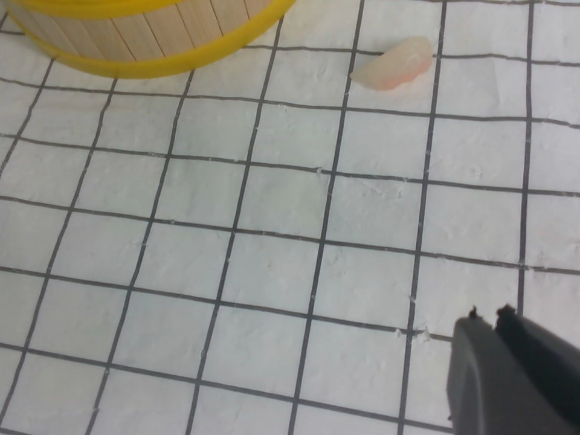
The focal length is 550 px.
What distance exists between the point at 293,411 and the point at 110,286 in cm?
11.9

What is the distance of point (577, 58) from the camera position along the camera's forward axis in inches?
12.02

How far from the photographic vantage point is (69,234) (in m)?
0.31

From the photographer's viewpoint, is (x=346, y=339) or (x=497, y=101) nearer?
(x=346, y=339)

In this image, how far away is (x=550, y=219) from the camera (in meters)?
0.28

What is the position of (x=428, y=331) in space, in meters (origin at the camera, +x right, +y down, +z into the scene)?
(0.066, 0.054, 0.264)

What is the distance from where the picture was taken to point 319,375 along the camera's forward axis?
263mm

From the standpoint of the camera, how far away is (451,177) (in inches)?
11.43

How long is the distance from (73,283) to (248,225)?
10.3 cm

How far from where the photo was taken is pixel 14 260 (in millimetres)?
309

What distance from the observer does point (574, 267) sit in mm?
266

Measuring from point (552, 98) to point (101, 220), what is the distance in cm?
25.5

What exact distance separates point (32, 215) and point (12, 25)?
0.15 m

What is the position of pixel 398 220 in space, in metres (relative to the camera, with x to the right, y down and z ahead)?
(0.056, 0.002, 0.286)

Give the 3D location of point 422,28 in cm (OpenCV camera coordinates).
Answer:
(7.7, -11.0, 32.7)

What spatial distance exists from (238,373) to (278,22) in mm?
214

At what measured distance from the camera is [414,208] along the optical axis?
28.7cm

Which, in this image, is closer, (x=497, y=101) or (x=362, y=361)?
(x=362, y=361)

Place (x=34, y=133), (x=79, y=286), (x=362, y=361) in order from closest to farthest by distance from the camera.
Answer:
(x=362, y=361) < (x=79, y=286) < (x=34, y=133)

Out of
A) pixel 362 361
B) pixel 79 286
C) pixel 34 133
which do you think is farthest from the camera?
pixel 34 133

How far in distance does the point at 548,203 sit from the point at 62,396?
264mm

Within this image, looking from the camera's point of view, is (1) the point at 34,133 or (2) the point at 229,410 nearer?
(2) the point at 229,410

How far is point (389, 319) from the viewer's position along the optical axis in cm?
26.8
